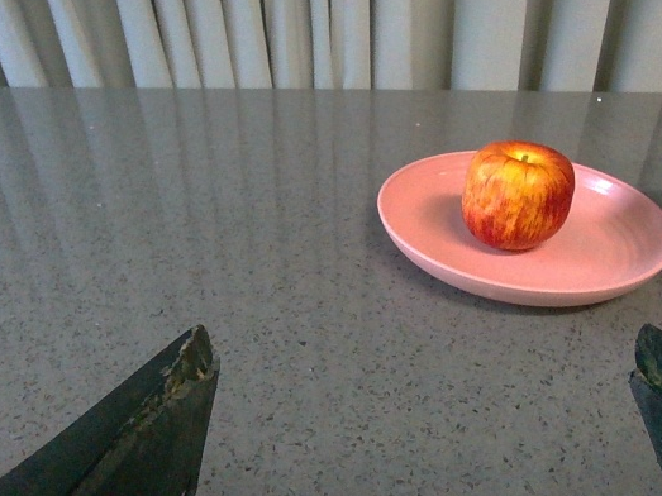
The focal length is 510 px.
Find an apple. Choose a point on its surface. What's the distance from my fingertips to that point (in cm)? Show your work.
Where the fingertips would meet: pixel (413, 332), depth ≈ 10.2 cm
Apple: pixel (519, 181), depth ≈ 30.0 cm
Ahead = object depth − fingertip depth = 30.0 − 10.2 = 19.8 cm
Right of the fingertips ≈ 8.0 cm
Down from the fingertips ≈ -4.8 cm
Distance = √(ahead² + right² + down²) = √(19.8² + 8.0² + (-4.8)²) = 21.9 cm
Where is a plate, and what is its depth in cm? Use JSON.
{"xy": [615, 241], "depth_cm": 34.6}
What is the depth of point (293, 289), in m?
0.306
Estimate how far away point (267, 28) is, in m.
0.683
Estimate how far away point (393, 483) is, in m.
0.196
